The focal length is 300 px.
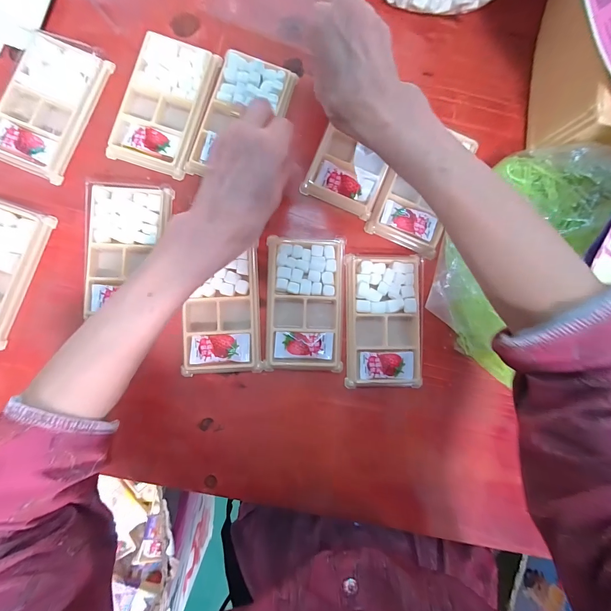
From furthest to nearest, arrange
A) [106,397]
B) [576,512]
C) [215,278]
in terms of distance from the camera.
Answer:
[215,278], [106,397], [576,512]

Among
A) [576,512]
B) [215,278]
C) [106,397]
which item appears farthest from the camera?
[215,278]

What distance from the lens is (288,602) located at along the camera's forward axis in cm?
22.1

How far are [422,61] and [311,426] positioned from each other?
0.411 metres

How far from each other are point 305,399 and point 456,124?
1.130 feet

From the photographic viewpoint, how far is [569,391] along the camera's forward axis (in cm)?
16.8

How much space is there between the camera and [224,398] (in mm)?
300

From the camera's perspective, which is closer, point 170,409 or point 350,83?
point 350,83

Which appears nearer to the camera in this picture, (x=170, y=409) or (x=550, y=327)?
(x=550, y=327)

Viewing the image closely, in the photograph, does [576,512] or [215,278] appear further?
[215,278]

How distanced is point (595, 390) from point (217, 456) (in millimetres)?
298

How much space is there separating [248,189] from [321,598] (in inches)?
12.97

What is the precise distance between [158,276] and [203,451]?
0.627 ft

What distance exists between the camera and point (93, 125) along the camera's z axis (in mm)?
305

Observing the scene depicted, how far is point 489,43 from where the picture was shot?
33.8cm

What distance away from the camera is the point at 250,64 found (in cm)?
30.5

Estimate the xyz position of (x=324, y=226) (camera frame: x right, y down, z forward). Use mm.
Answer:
(20, -84, 316)

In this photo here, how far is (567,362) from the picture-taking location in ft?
0.546

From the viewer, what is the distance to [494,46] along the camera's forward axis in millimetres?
339

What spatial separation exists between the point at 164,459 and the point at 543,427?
31.5 centimetres

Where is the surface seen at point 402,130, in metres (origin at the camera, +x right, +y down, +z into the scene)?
(0.066, -0.119, 0.202)

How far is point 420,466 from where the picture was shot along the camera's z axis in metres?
0.310

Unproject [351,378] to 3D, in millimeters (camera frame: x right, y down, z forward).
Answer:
(47, 74, 301)
